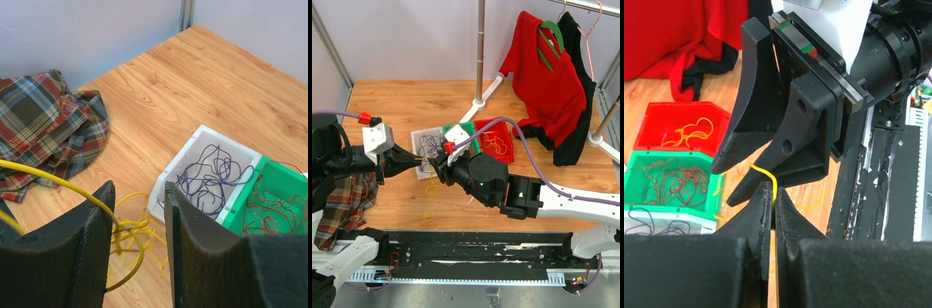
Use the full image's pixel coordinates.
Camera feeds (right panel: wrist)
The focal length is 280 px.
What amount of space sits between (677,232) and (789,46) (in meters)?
0.496

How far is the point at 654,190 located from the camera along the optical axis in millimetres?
573

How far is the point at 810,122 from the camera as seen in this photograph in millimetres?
138

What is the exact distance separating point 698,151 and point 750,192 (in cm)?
36.3

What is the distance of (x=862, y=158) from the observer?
58.9 centimetres

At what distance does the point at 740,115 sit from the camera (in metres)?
0.187

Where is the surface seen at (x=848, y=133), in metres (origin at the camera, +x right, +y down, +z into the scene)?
(0.044, -0.012, 0.172)

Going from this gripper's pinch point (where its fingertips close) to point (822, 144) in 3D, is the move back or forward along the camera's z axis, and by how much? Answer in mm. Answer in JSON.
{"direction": "forward", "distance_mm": 22}

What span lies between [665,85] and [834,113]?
2.240 ft

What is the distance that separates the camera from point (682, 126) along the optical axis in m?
0.646

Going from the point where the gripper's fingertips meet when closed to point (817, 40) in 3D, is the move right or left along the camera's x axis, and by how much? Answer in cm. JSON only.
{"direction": "right", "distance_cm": 2.2}

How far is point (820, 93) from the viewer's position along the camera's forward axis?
13.1cm

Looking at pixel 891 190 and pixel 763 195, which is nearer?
pixel 763 195

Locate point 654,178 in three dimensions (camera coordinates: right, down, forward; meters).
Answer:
(-0.258, 0.050, 0.572)

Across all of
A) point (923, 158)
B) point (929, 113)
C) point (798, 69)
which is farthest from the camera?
point (929, 113)

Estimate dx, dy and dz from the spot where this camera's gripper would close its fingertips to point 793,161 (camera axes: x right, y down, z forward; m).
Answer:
(0.013, -0.015, 0.044)

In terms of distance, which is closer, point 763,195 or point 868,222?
point 763,195

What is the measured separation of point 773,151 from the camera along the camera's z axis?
0.172 m

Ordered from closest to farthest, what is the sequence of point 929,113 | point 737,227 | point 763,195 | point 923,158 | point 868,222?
1. point 737,227
2. point 763,195
3. point 868,222
4. point 923,158
5. point 929,113

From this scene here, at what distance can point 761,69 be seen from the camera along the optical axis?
0.539 ft

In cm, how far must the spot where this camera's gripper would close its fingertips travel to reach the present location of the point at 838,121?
5.1

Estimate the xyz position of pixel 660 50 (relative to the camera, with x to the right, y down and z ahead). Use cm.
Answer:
(-28.0, -24.6, 65.7)

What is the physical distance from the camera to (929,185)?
547mm

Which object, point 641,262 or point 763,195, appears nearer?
point 641,262

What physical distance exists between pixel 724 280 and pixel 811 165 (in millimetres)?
165

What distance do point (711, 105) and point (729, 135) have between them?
41.6cm

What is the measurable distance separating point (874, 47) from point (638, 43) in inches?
24.16
